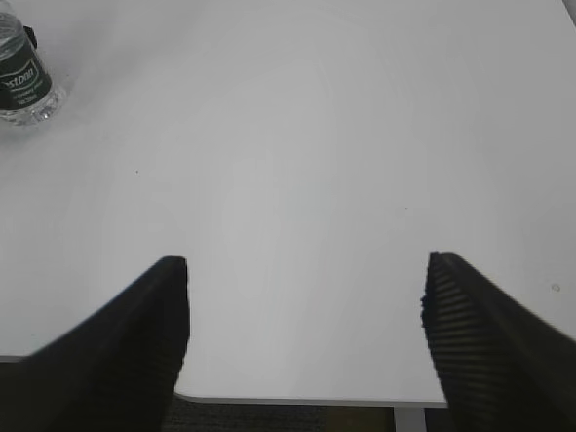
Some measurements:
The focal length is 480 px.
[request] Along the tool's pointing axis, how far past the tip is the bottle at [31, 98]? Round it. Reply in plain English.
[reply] The bottle at [31, 98] is 14 inches ahead.
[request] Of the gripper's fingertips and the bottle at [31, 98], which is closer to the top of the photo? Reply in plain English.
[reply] The bottle at [31, 98] is nearer the top of the photo than the gripper's fingertips.
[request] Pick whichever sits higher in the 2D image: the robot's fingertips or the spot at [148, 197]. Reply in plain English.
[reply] The spot at [148, 197] is higher in the 2D image.
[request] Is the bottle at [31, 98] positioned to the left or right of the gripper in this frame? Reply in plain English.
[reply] My answer: left.
